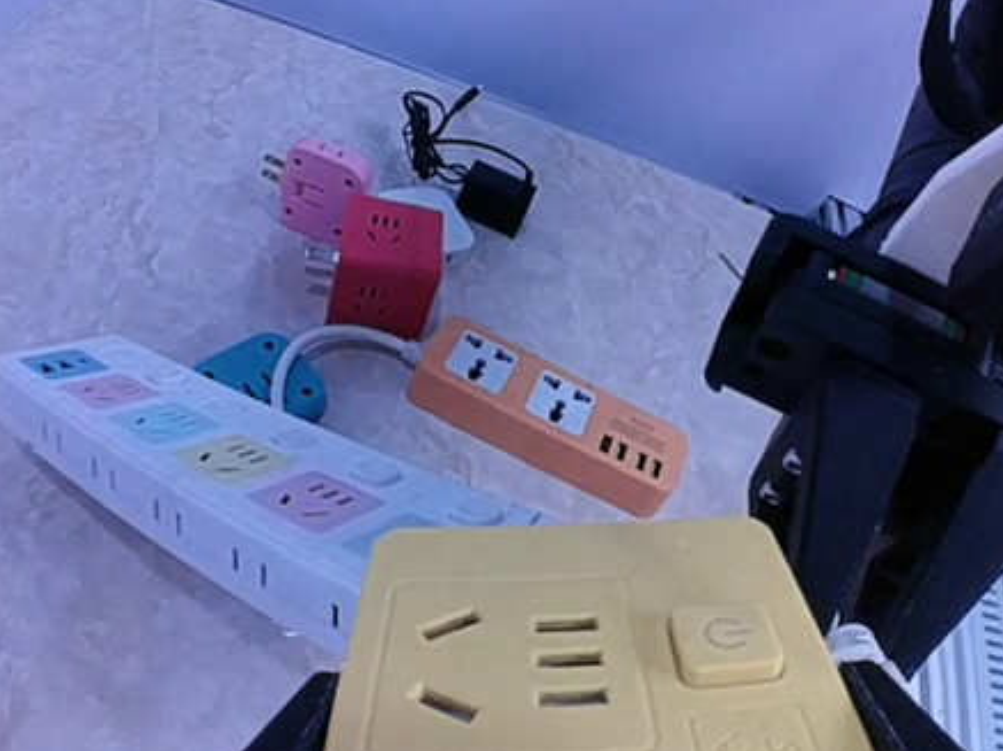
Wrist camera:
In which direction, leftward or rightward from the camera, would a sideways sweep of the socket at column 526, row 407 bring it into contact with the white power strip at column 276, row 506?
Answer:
leftward
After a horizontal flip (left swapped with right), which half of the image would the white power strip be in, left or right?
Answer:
right
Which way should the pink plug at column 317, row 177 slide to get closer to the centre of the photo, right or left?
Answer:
right
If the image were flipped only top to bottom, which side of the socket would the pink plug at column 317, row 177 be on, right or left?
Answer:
left
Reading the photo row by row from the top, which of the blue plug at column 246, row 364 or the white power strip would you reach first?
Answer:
the blue plug
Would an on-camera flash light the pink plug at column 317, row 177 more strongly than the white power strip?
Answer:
no
